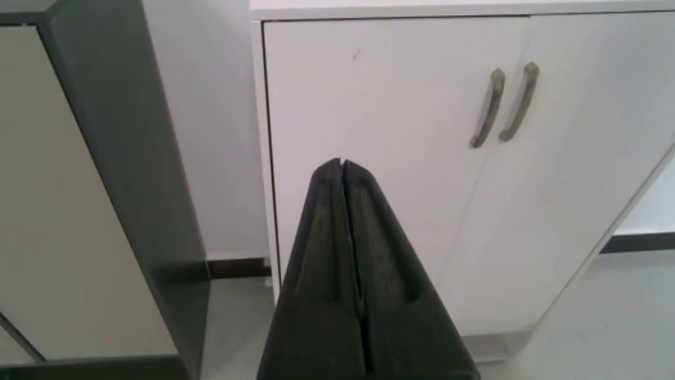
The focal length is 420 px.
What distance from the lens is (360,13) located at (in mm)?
410

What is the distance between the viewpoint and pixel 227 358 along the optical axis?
0.943 meters

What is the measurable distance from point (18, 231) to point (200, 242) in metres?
0.468

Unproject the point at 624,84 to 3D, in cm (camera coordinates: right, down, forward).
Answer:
(33.1, -12.3, 50.7)

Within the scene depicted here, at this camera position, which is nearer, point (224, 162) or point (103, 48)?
point (103, 48)

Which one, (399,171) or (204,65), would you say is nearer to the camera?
(399,171)

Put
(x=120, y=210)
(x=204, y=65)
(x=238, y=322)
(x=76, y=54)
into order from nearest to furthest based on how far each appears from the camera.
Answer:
1. (x=76, y=54)
2. (x=120, y=210)
3. (x=204, y=65)
4. (x=238, y=322)

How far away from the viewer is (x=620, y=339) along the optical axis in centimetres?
106.1

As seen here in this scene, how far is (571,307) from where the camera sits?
43.12 inches

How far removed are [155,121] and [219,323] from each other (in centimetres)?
54.1

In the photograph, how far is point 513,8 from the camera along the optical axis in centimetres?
43.0

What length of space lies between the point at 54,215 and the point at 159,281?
20.4cm

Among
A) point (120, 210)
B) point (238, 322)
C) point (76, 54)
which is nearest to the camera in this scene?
point (76, 54)

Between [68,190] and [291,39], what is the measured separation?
13.26 inches

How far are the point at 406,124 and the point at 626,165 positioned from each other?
33.4cm

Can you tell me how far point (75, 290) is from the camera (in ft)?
2.056

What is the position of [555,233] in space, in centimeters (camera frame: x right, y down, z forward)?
(34.4, 6.9, 68.6)

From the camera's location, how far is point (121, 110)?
544 millimetres

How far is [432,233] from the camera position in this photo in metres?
0.639

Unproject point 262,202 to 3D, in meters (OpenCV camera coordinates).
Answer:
(-0.172, 0.029, 0.939)

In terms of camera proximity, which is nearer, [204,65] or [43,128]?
[43,128]

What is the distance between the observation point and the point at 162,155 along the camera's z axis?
0.721m

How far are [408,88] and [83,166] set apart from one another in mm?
392
